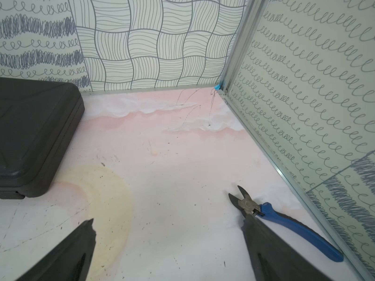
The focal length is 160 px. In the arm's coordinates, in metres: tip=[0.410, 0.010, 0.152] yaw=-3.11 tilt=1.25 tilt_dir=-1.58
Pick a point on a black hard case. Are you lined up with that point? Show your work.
Black hard case: pixel (7, 136)
Spot straight below the gripper: (157, 266)
Error right in the picture ≈ -0.203 m
Error up in the picture ≈ 0.110 m
Picture right, in the arm's axes = (cos(yaw), sin(yaw)) = (cos(-3.11), sin(-3.11)) = (-1.000, -0.032)
Picture up, in the arm's axes = (-sin(yaw), cos(yaw)) = (0.032, -1.000)
Move = error right · picture right + error up · picture up = -0.203 · (-1.000, -0.032) + 0.110 · (0.032, -1.000) = (0.207, -0.104) m
New position = tip + move = (0.410, 0.010) + (0.207, -0.104) = (0.617, -0.094) m
Length of the move = √(0.207² + (-0.104)²) = 0.232 m
Lined up (within 0.02 m)? 0.232 ≥ 0.02, so no
